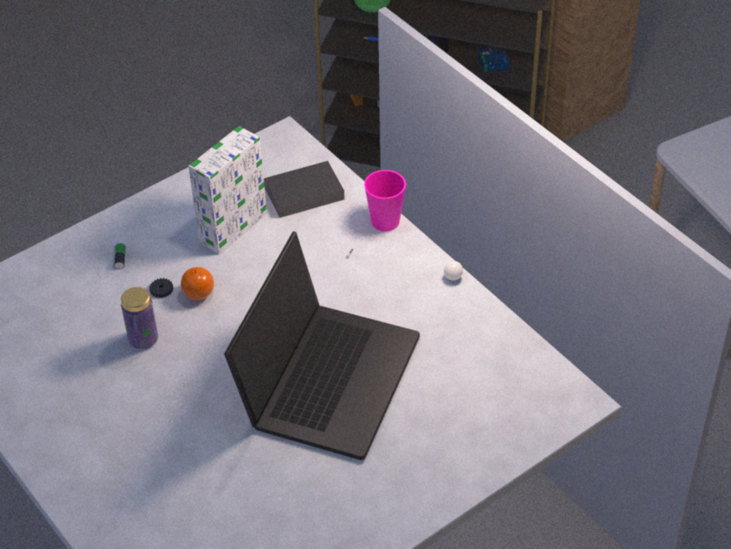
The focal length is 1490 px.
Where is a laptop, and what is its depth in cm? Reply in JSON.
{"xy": [315, 363], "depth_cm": 289.3}
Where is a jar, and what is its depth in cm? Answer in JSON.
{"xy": [139, 317], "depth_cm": 287.2}
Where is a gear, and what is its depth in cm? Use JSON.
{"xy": [161, 287], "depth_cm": 305.6}
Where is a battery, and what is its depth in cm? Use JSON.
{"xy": [120, 254], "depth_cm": 309.6}
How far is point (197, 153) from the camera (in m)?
4.691
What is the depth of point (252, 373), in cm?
275.5
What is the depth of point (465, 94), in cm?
327.7
